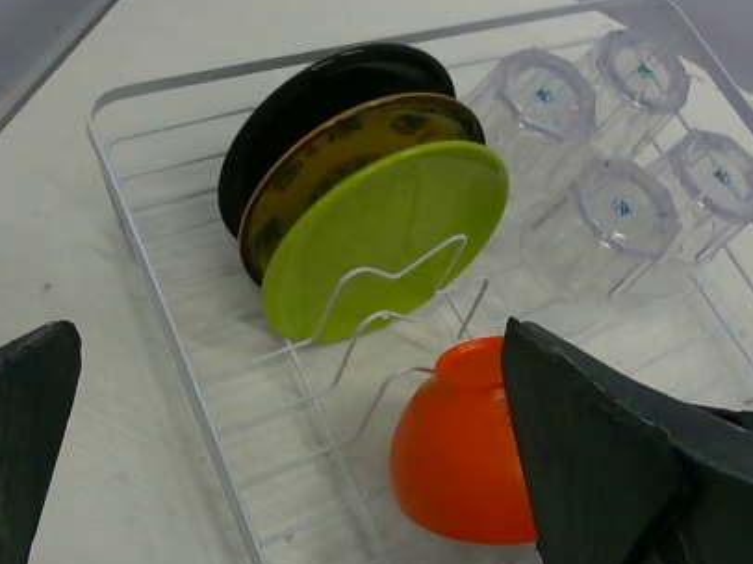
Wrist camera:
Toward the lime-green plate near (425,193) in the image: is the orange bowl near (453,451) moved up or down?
Up.
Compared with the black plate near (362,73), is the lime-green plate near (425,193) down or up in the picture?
Down.
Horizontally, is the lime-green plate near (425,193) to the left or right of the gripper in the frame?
Right.
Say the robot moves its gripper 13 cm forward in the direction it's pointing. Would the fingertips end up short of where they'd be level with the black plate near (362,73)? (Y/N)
Y.
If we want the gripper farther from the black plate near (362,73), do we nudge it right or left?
Left.
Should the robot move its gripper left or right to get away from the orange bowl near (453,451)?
Left.
